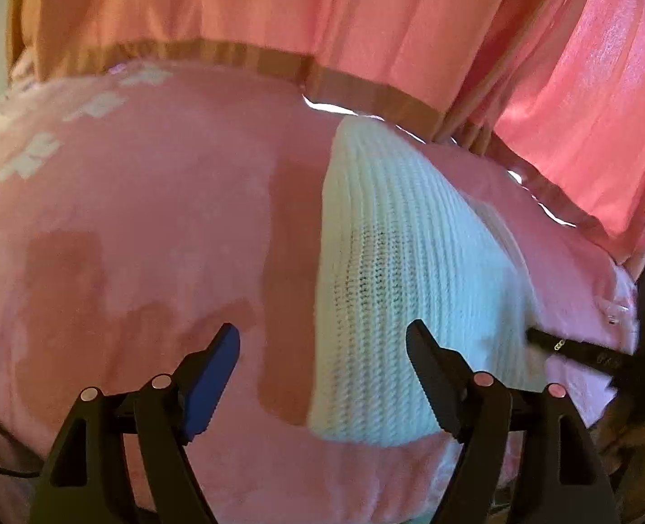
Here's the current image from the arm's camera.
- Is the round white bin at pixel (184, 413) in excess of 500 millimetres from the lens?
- No round white bin in view, so I can't say.
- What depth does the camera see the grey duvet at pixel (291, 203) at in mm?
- This photo doesn't show any grey duvet.
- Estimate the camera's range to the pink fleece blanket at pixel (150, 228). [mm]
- approximately 211 millimetres
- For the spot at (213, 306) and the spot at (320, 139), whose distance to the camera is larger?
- the spot at (320, 139)
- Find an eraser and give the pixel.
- I don't see any eraser in this image.
